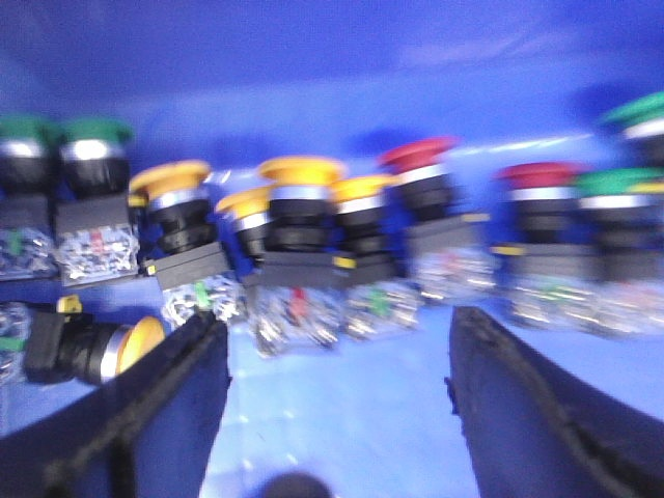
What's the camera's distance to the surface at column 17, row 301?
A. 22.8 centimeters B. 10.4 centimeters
A.
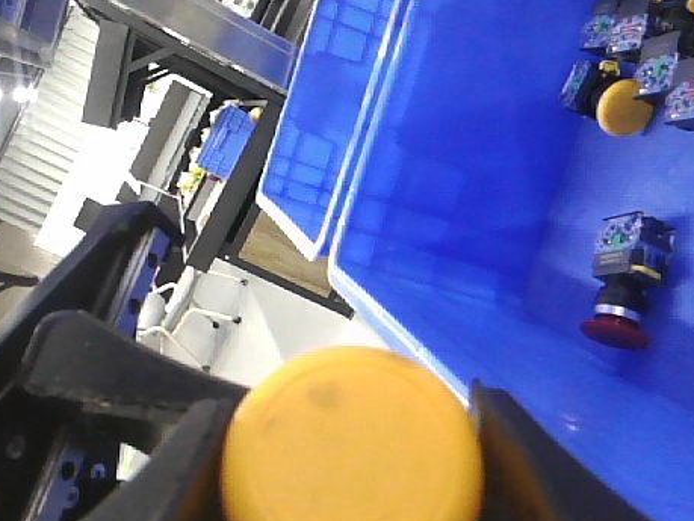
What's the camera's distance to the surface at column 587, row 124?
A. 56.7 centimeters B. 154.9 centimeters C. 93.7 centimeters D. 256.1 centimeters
A.
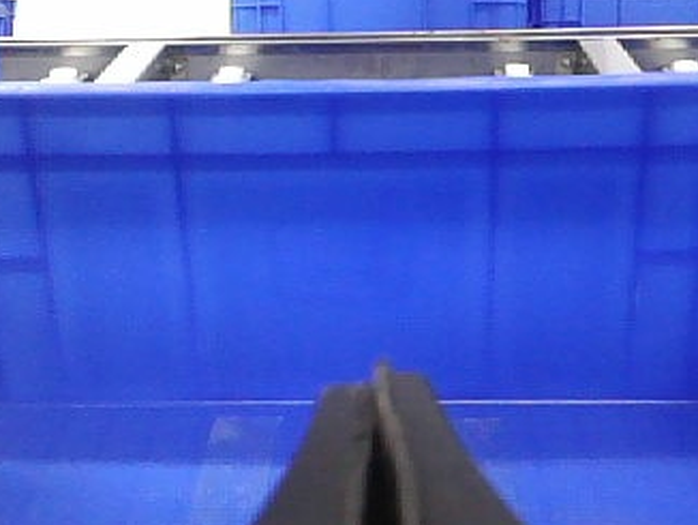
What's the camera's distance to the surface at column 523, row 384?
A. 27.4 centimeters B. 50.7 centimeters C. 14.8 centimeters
B.
